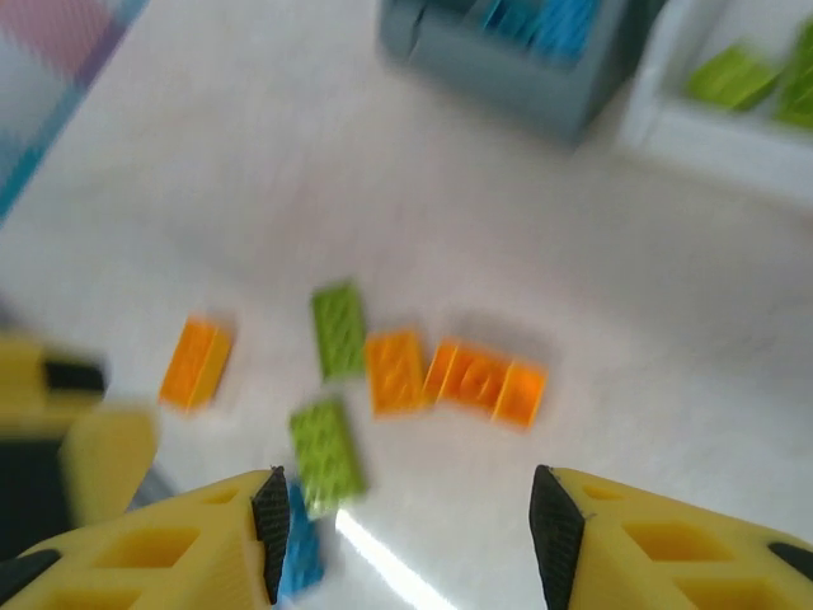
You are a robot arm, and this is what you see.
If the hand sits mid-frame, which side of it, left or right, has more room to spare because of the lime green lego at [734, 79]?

left

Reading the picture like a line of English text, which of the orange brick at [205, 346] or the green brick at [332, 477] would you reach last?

the green brick

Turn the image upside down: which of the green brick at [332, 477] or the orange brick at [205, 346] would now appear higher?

the green brick

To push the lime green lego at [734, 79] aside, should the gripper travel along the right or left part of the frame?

right

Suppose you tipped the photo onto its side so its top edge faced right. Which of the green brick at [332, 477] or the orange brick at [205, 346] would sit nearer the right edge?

the orange brick

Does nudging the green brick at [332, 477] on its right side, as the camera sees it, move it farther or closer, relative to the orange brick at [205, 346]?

closer

